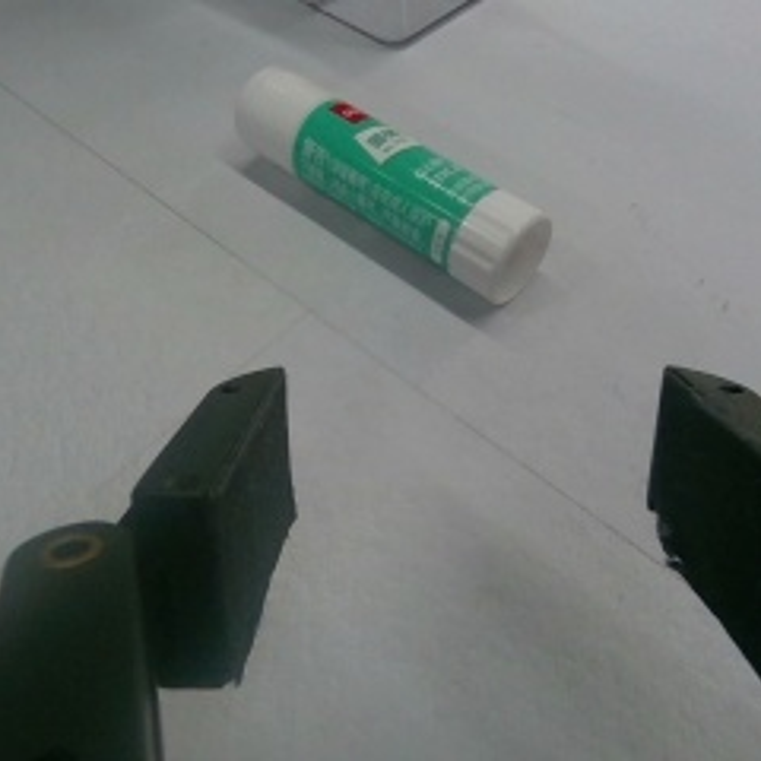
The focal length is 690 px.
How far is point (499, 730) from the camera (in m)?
0.129
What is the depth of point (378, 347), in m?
0.176
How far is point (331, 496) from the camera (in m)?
0.155
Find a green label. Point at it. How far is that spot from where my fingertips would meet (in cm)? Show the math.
Where the fingertips would meet: at (465, 419), depth ≈ 11.2 cm
Green label: at (410, 191), depth ≈ 17.3 cm
Ahead = object depth - fingertip depth = 17.3 - 11.2 = 6.1 cm
Right of the fingertips ≈ -0.9 cm
Down from the fingertips ≈ -5.3 cm
Total distance = √(ahead² + right² + down²) = √(6.1² + (-0.9)² + (-5.3)²) = 8.1 cm
